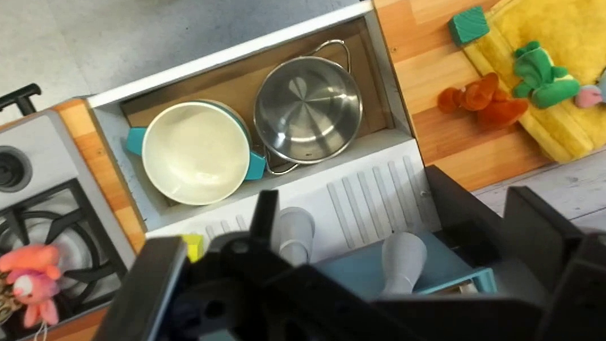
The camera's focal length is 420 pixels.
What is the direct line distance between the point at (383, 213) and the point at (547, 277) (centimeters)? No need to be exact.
approximately 34 cm
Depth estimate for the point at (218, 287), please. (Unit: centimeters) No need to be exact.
approximately 11 cm
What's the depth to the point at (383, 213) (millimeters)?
approximately 478 mm
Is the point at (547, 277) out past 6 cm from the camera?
yes
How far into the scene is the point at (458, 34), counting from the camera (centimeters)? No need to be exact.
approximately 42 cm
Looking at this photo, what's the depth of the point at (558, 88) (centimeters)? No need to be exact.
approximately 41 cm
